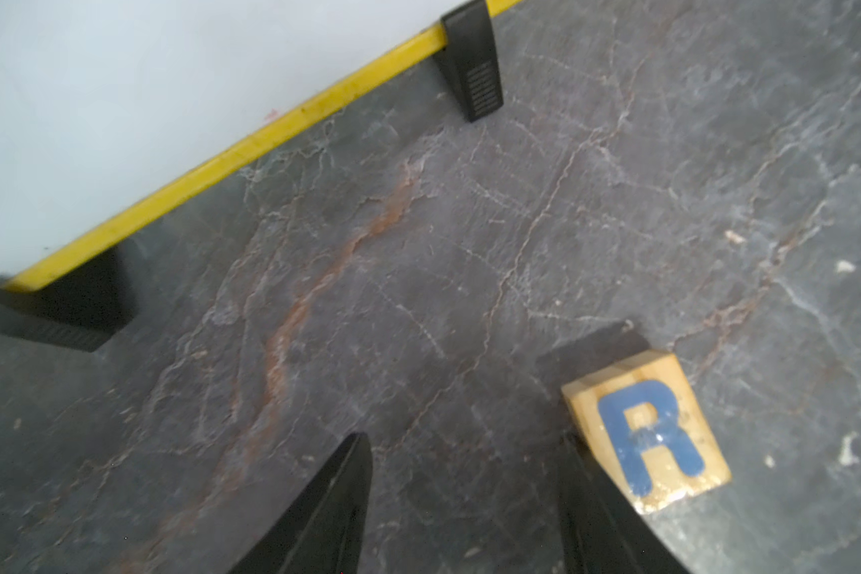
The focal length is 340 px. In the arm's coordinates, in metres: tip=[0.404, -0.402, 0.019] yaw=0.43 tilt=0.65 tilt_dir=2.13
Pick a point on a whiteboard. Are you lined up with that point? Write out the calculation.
Whiteboard: at (132, 68)
Where the gripper would land, going straight down: (461, 447)
Offset right in the picture ≈ -0.071 m
Offset up in the picture ≈ 0.088 m
Picture right, in the arm's axes = (cos(yaw), sin(yaw)) = (cos(0.43), sin(0.43)) = (0.909, 0.417)
Picture up, in the arm's axes = (-sin(yaw), cos(yaw)) = (-0.417, 0.909)
Move = offset right × picture right + offset up × picture up = -0.071 × (0.909, 0.417) + 0.088 × (-0.417, 0.909) = (-0.101, 0.050) m
Target = tip + move = (0.404, -0.402) + (-0.101, 0.050) = (0.303, -0.352) m
Distance to move = √((-0.101)² + 0.050²) = 0.113 m
Lined up (within 0.02 m)? 0.113 ≥ 0.02, so no
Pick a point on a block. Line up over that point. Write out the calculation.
Block: at (634, 409)
Where the gripper would land, going straight down: (461, 447)
Offset right in the picture ≈ 0.047 m
Offset up in the picture ≈ 0.013 m
Picture right, in the arm's axes = (cos(yaw), sin(yaw)) = (cos(0.43), sin(0.43)) = (0.909, 0.417)
Picture up, in the arm's axes = (-sin(yaw), cos(yaw)) = (-0.417, 0.909)
Move = offset right × picture right + offset up × picture up = 0.047 × (0.909, 0.417) + 0.013 × (-0.417, 0.909) = (0.037, 0.031) m
Target = tip + move = (0.404, -0.402) + (0.037, 0.031) = (0.441, -0.371) m
Distance to move = √(0.037² + 0.031²) = 0.048 m
Already lined up (within 0.02 m)? 0.048 ≥ 0.02, so no
